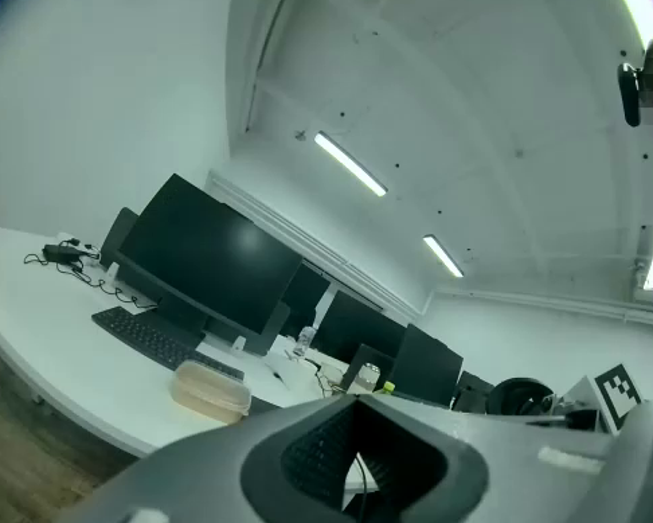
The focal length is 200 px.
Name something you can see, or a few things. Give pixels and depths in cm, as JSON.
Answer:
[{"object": "tan box", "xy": [211, 390], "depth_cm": 38.0}]

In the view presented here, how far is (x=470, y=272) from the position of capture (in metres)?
3.436

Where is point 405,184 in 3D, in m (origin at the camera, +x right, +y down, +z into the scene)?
(1.154, -1.189, 2.885)

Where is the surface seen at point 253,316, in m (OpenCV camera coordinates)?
(-0.237, 0.170, 0.621)

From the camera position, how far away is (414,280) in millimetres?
4091

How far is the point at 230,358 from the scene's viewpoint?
2.045 ft

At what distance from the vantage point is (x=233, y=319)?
596 millimetres

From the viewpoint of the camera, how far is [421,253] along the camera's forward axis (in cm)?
389.6

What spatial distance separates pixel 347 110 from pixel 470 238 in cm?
267.3

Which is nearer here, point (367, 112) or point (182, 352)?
point (182, 352)

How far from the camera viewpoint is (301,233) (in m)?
3.331

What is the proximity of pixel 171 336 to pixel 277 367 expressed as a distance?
38.4cm

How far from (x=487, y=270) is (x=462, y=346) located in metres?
1.519

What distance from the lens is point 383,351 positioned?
113.2 cm

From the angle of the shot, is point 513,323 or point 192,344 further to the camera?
point 513,323

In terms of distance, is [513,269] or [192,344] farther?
[513,269]

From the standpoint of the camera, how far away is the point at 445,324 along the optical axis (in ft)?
11.231

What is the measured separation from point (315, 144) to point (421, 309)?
151.08 inches
